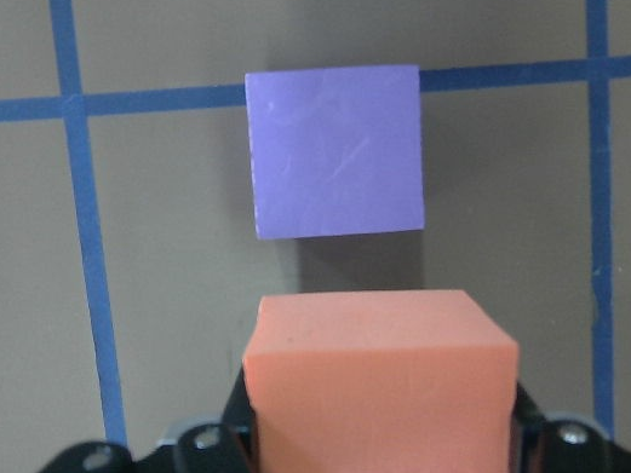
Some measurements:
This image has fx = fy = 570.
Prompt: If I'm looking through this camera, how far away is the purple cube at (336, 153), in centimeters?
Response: approx. 20.1cm

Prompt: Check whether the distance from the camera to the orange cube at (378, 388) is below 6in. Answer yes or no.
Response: yes

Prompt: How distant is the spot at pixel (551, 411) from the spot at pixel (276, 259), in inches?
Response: approx. 6.1in

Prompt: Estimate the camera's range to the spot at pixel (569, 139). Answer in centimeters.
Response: approx. 25.9cm

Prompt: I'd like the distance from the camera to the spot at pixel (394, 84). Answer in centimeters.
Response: approx. 19.7cm

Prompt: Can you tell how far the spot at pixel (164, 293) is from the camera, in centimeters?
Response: approx. 27.0cm

